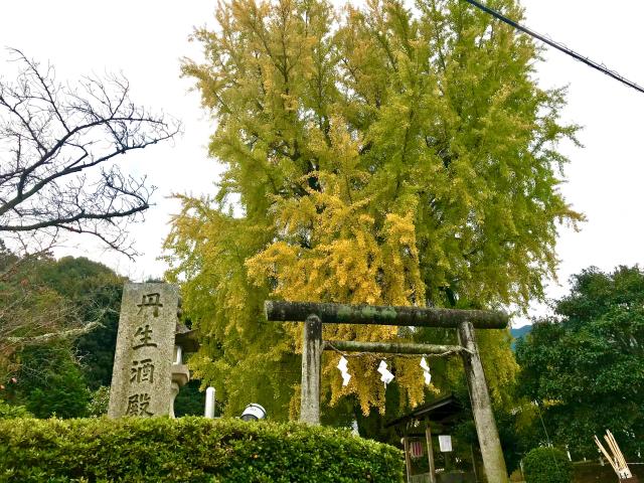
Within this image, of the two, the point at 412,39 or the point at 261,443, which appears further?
the point at 412,39

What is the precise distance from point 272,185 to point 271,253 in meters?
1.56

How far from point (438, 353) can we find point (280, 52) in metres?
6.54

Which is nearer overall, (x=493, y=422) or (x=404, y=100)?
(x=493, y=422)

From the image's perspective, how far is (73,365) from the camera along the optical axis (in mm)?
17766

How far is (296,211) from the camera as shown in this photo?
788 cm

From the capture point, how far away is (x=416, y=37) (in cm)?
966

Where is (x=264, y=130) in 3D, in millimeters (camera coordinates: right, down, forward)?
(-1096, -2107, 8703)

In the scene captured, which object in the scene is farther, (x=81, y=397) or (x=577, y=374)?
(x=81, y=397)

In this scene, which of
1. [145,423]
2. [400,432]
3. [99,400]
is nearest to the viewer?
[145,423]

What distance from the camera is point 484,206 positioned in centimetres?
804

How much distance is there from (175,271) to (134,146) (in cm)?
300

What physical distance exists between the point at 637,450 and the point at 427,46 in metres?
10.9

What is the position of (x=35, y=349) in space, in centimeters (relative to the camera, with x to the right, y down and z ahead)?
(-1102, 416, 1769)

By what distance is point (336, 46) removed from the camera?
1052 centimetres

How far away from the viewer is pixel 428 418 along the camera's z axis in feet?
41.7

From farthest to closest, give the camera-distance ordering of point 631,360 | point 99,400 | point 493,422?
point 99,400 → point 631,360 → point 493,422

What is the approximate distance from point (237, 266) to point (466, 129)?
16.1ft

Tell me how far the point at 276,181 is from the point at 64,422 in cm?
577

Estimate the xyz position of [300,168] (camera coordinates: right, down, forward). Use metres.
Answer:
(-0.45, -1.51, 9.50)

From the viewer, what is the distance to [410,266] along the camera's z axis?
7594 millimetres

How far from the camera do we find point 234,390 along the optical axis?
8.42 metres

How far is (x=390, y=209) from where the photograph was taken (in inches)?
313
